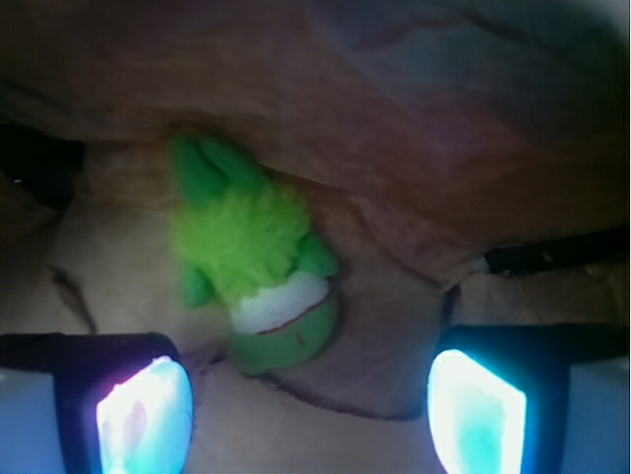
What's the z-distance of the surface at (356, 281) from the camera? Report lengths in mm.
The surface at (356, 281) sits about 123 mm away.
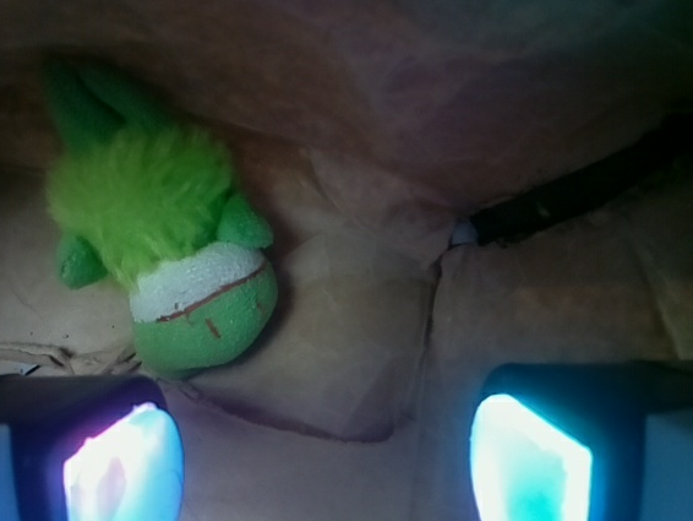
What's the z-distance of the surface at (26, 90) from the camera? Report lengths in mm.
The surface at (26, 90) sits about 88 mm away.
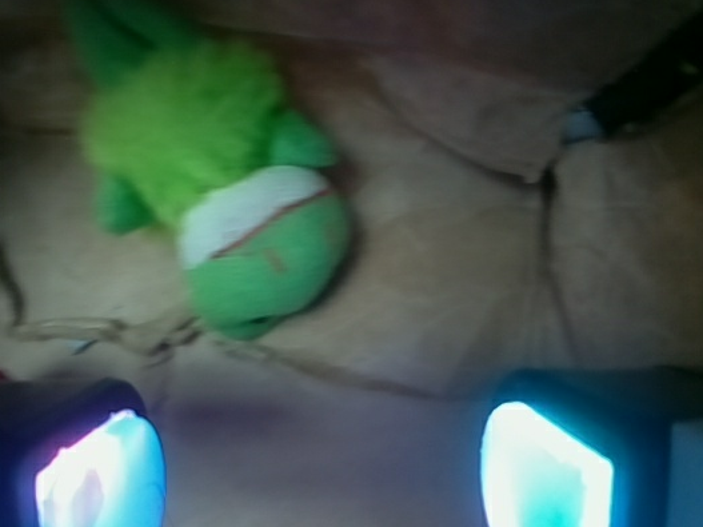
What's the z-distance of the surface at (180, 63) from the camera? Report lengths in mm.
The surface at (180, 63) sits about 78 mm away.
